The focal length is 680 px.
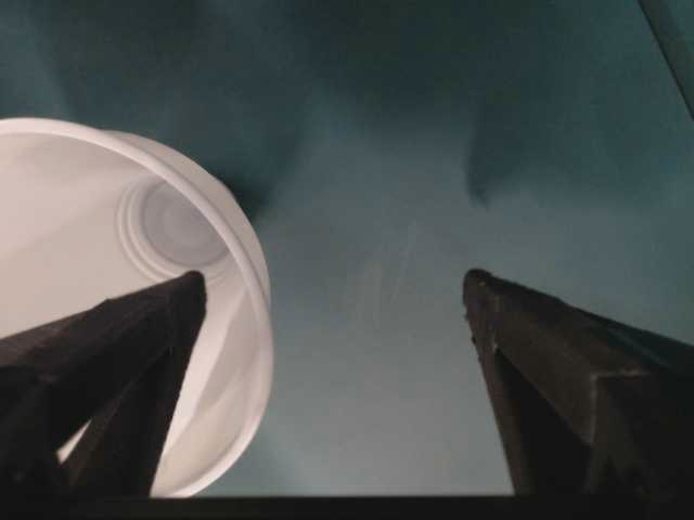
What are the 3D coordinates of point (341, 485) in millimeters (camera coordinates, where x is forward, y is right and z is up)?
(227, -7, -65)

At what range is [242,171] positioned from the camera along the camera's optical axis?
19.2cm

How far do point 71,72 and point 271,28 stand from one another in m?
0.058

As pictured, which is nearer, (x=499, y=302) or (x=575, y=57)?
(x=499, y=302)

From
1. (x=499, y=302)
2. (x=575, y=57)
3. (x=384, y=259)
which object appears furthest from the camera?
(x=384, y=259)

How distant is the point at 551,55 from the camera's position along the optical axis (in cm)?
17.5

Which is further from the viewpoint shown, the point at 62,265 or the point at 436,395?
the point at 436,395

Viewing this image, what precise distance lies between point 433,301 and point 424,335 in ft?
0.037

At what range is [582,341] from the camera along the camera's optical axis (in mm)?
80

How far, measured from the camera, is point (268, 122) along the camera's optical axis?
0.186 metres

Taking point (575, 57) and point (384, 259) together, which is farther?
point (384, 259)

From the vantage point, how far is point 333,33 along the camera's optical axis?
177 mm

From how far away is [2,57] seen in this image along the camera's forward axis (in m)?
0.185

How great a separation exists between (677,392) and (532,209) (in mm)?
129

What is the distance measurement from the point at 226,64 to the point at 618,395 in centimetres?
14.9

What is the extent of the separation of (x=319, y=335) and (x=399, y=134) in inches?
2.56

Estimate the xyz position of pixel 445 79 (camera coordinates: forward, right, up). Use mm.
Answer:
(179, 22, 56)

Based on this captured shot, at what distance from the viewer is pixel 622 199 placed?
18.7cm

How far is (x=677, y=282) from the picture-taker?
0.635 feet

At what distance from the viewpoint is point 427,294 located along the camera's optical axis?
0.658 feet

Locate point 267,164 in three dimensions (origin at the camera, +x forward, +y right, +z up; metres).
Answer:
(0.191, -0.026, 0.036)

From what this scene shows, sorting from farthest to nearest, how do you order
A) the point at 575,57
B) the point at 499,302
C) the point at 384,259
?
the point at 384,259 > the point at 575,57 > the point at 499,302
